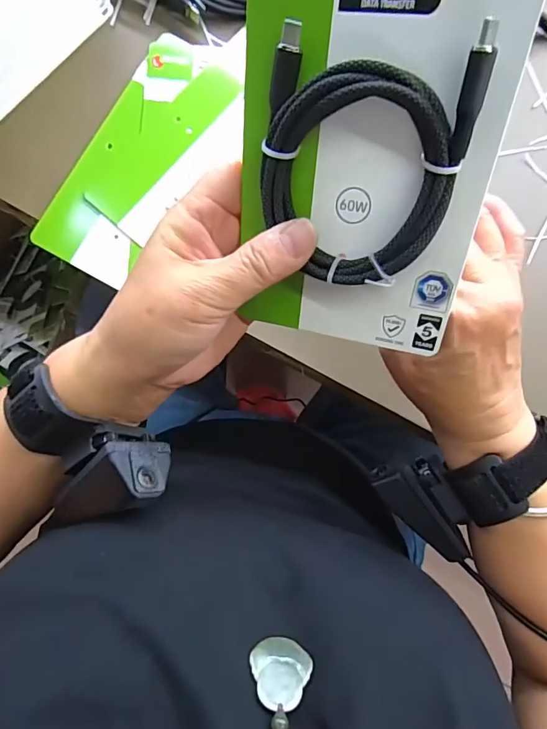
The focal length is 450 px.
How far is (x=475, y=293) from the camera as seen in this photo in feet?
0.66

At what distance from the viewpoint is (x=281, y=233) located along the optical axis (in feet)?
0.62

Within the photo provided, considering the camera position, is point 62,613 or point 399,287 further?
point 399,287

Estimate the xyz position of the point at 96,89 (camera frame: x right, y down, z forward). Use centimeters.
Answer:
(-12.5, -19.4, 31.9)

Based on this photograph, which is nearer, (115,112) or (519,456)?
(519,456)

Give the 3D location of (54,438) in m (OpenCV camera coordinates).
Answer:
(-0.107, 0.036, 0.221)

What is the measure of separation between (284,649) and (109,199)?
0.29m

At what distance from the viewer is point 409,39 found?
6.21 inches

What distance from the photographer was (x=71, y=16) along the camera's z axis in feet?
1.02

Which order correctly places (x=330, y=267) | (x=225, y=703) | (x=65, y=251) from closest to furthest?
(x=225, y=703)
(x=330, y=267)
(x=65, y=251)

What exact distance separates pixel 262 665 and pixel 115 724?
0.06m

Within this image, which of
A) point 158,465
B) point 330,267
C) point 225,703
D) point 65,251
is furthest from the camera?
point 65,251

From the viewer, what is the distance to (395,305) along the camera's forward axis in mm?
206

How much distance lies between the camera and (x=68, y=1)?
30.7cm

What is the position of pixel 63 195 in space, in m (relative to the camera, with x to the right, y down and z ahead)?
(-0.142, -0.114, 0.305)

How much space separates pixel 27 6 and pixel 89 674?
0.38 m

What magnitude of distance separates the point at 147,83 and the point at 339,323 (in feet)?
0.77

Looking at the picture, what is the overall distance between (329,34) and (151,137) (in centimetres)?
18.9

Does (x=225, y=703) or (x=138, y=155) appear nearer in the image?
(x=225, y=703)

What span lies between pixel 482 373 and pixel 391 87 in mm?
130

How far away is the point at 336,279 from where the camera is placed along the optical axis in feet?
0.64

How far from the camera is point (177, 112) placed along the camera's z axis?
0.32m

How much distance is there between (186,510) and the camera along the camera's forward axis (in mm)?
230
